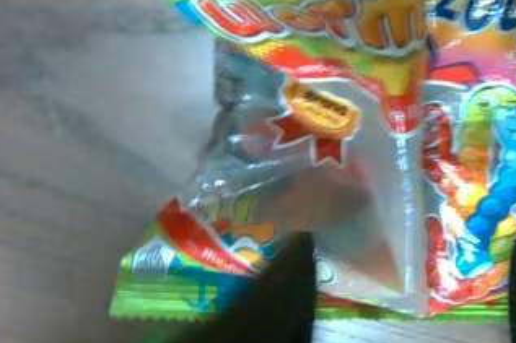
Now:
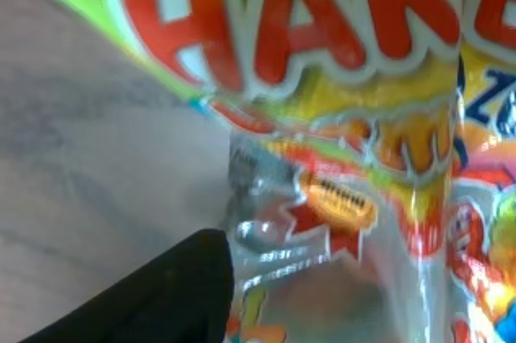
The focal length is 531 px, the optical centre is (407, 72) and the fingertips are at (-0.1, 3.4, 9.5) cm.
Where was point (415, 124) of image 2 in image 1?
[394, 1]
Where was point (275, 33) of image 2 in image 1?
out of view
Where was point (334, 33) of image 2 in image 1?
out of view
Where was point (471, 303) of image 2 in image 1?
[443, 202]
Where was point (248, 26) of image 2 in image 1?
out of view
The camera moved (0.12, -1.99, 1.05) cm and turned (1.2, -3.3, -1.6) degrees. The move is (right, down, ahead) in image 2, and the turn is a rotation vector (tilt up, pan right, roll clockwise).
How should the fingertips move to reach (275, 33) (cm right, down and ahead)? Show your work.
Same point in image 1: out of view, so can't triangulate
Depth ≈ 9.2 cm
Right of the camera = (x - centre x) * depth / focal length = (275 - 407) * 9.2 / 531 = -2.3 cm
Down from the camera = (y - centre y) * depth / focal length = (33 - 72) * 9.2 / 531 = -0.7 cm
Offset = (right, down, depth) - fingertips = (-2.3, -0.7, 9.2) - (-0.1, 3.4, 9.5) = (-2.2, -4.1, -0.3) cm
Would the fingertips close on that exact spot? no
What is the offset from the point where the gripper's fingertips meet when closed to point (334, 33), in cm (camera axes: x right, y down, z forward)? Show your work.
Same point in image 1: out of view, so can't triangulate
Depth ≈ 9.3 cm
Right of the camera = (x - centre x) * depth / focal length = (334 - 407) * 9.3 / 531 = -1.3 cm
Down from the camera = (y - centre y) * depth / focal length = (33 - 72) * 9.3 / 531 = -0.7 cm
Offset = (right, down, depth) - fingertips = (-1.3, -0.7, 9.3) - (-0.1, 3.4, 9.5) = (-1.2, -4.1, -0.2) cm
Would the fingertips close on that exact spot? no
